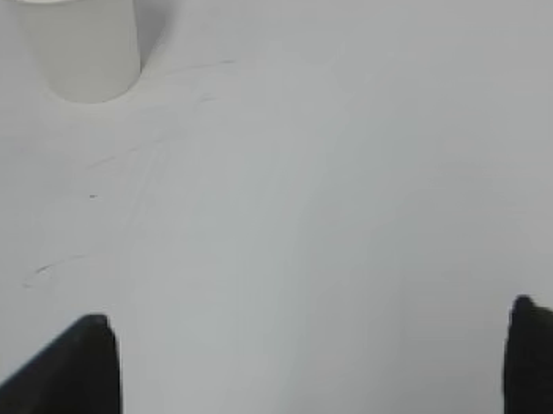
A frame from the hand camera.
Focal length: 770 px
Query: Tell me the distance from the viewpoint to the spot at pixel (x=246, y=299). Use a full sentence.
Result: In this image, the depth of the spot at pixel (x=246, y=299) is roughly 0.375 metres.
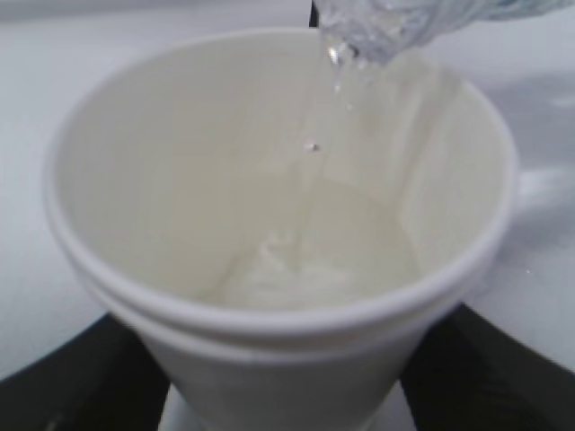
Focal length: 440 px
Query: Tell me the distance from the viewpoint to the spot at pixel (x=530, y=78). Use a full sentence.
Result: In this image, the depth of the spot at pixel (x=530, y=78) is roughly 0.279 metres.
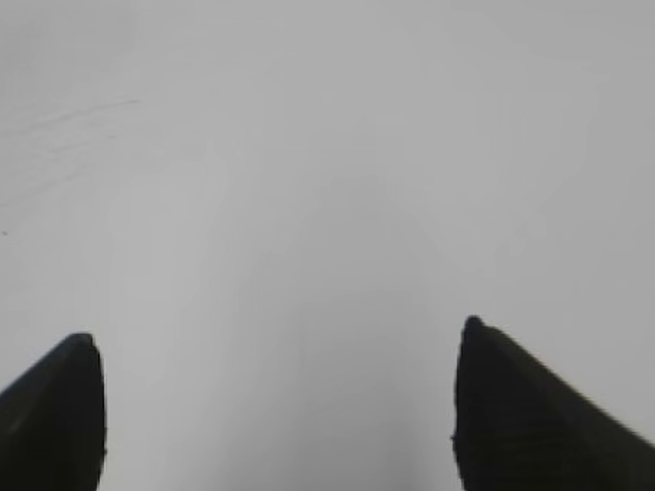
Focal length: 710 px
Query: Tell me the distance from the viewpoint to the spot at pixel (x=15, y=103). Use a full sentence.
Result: In this image, the depth of the spot at pixel (x=15, y=103) is roughly 0.436 metres.
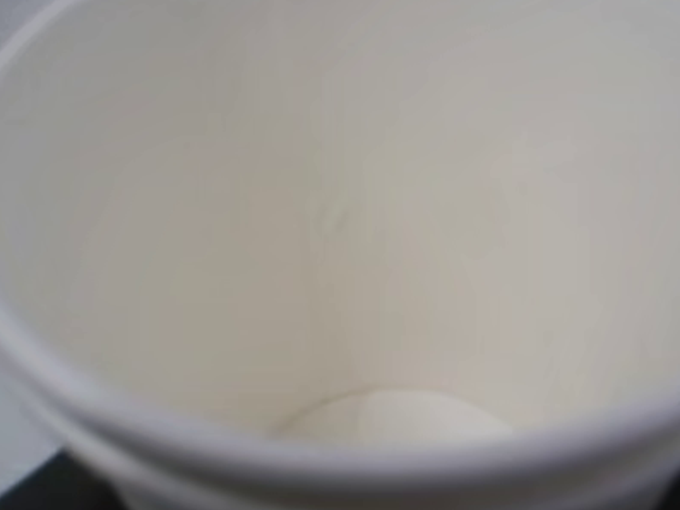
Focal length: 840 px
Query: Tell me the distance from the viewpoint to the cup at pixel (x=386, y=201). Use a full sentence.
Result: In this image, the depth of the cup at pixel (x=386, y=201) is roughly 0.127 metres.
